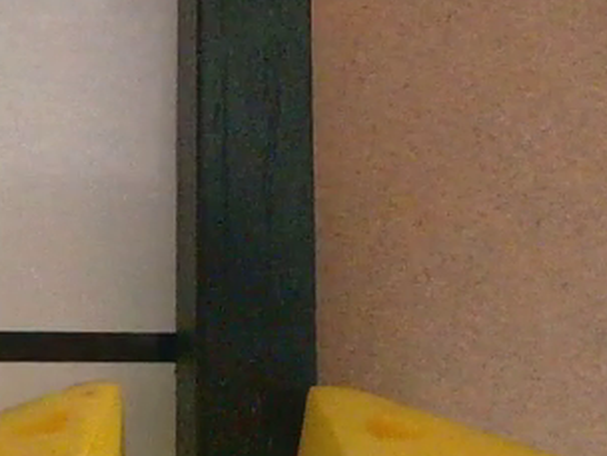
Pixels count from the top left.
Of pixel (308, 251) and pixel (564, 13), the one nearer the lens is pixel (308, 251).
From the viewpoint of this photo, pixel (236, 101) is 0.10 m away.
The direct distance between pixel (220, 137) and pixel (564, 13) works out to 0.06 m.
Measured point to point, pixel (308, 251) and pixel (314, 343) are 0.01 m apart.
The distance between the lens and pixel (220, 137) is 0.10 m.
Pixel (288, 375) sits 0.10 m from the camera.
